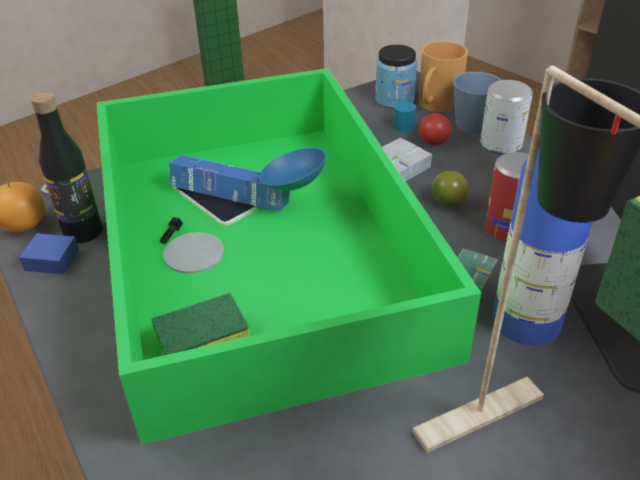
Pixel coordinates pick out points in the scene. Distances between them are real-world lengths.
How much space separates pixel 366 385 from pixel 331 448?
93mm

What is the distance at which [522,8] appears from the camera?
10.644 ft

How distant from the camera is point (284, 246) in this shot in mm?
1028

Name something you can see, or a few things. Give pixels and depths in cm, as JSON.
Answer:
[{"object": "cylinder", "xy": [404, 117], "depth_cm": 125.9}, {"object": "box", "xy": [225, 182], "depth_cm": 108.7}]

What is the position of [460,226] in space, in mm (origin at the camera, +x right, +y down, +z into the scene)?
(216, -21, 1061)

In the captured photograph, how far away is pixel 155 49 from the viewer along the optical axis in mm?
3504

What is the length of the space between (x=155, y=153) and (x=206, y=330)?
476 millimetres

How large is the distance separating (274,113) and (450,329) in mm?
592

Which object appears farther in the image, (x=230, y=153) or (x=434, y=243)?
(x=230, y=153)

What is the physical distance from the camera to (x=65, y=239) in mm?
1012

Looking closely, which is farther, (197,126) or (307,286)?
(197,126)

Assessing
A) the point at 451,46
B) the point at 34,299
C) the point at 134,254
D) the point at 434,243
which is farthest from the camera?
the point at 451,46

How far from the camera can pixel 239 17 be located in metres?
3.770

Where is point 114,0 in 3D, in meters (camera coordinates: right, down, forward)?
(-0.965, -1.124, 3.232)

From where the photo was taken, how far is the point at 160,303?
3.082ft

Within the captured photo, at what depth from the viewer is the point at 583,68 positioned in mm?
2477

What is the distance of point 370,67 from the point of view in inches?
116.69

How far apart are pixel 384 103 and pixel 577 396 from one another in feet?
2.366
